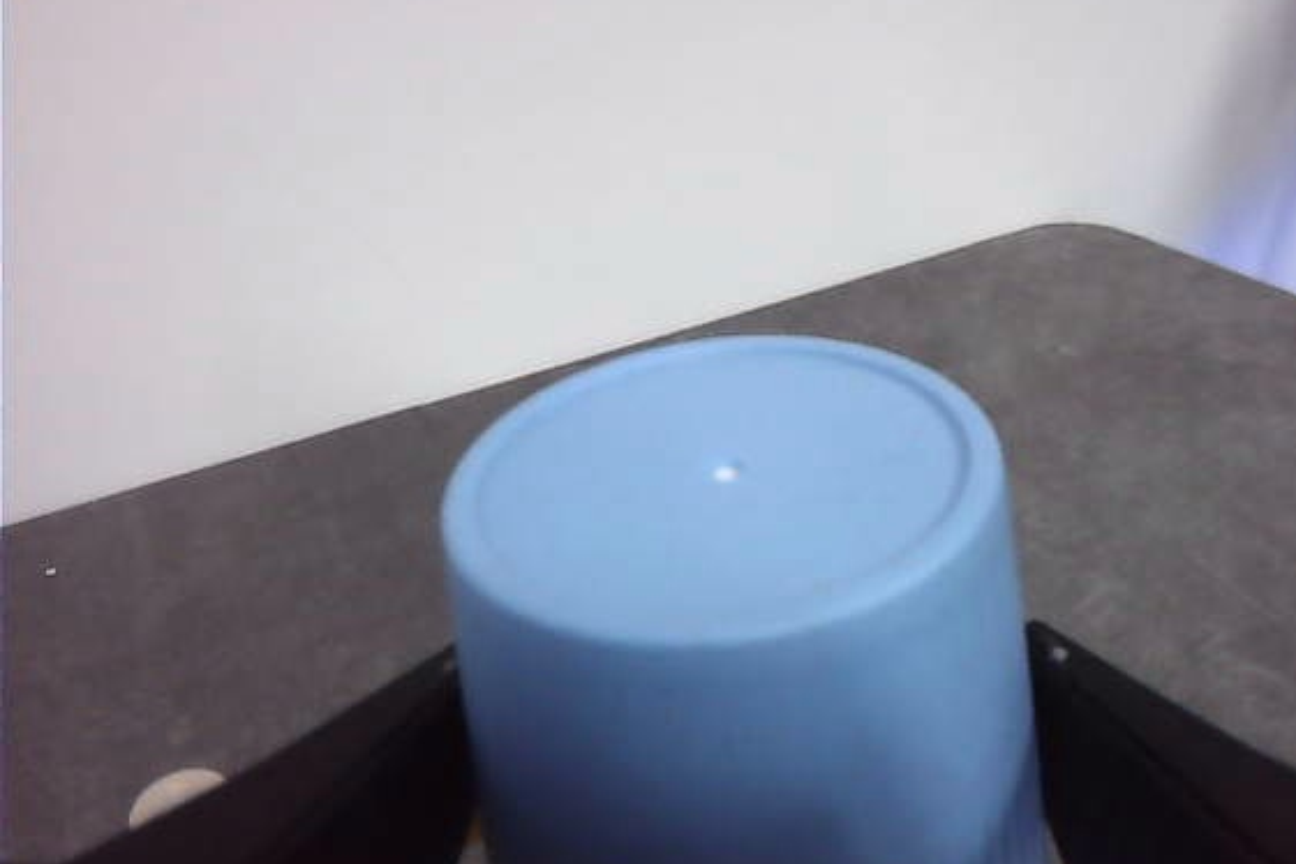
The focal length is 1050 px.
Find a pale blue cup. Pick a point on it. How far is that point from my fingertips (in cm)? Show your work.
Where the fingertips would meet: at (756, 661), depth ≈ 13.3 cm
Pale blue cup: at (731, 564), depth ≈ 9.0 cm
Ahead = object depth − fingertip depth = 9.0 − 13.3 = -4.3 cm
Right of the fingertips ≈ -0.2 cm
Down from the fingertips ≈ -1.7 cm
Straight-line distance = √(ahead² + right² + down²) = √((-4.3)² + (-0.2)² + (-1.7)²) = 4.6 cm
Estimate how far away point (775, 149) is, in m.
0.686
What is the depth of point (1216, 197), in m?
0.931
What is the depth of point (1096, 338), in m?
0.709
